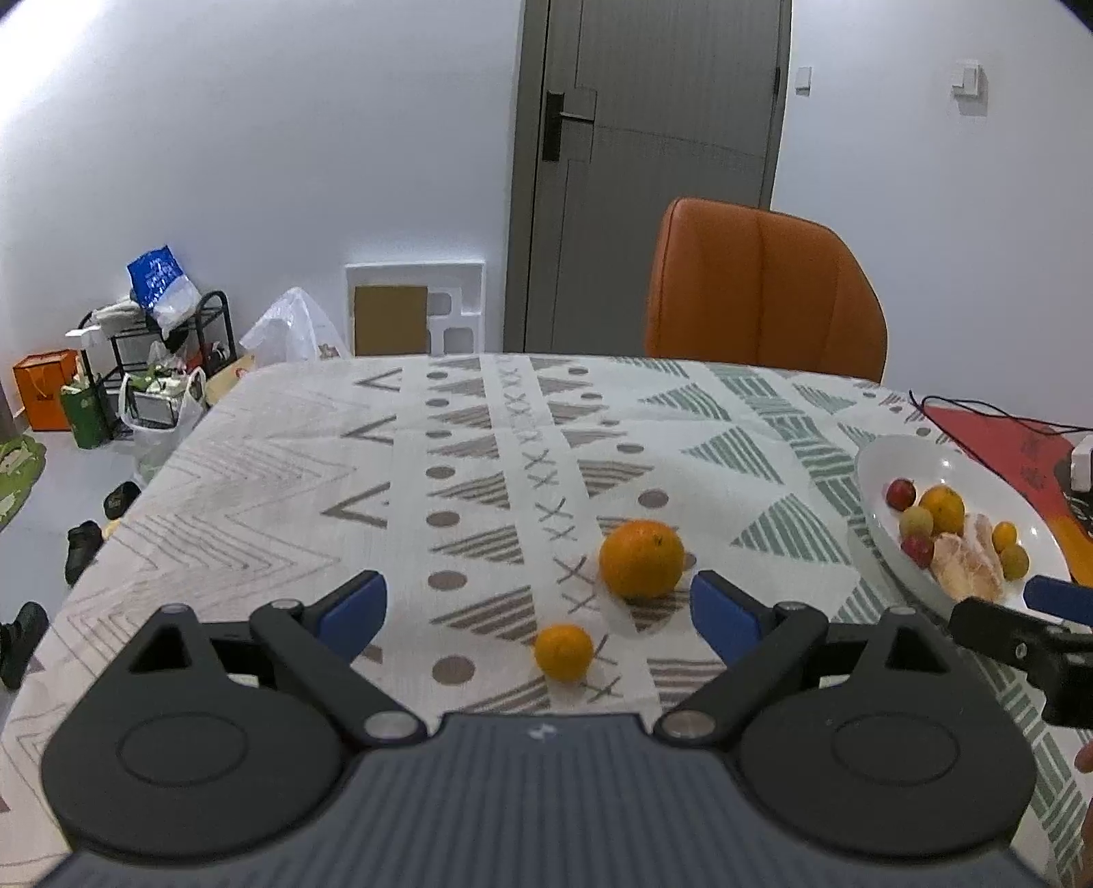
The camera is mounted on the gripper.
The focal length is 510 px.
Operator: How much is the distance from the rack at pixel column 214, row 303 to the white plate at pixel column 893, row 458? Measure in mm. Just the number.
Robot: 1861
